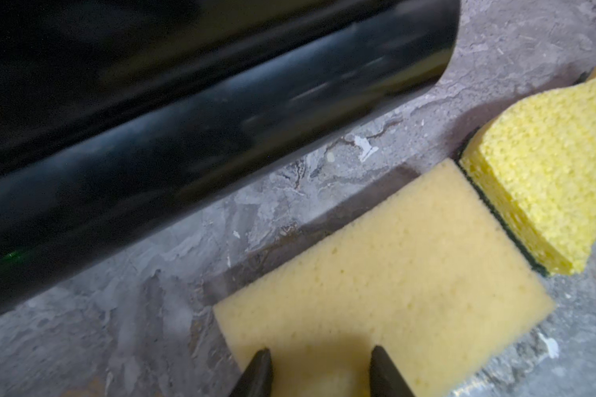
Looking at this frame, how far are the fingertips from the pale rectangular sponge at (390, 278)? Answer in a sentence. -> The gap is 3.7cm.
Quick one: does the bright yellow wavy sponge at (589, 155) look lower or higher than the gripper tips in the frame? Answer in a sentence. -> In the frame, the bright yellow wavy sponge at (589, 155) appears higher than the gripper tips.
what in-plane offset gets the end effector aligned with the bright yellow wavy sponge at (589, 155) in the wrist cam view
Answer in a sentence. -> Slide 12.2cm right and 5.4cm up.
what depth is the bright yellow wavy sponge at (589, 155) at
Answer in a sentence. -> The depth is 12.0cm.
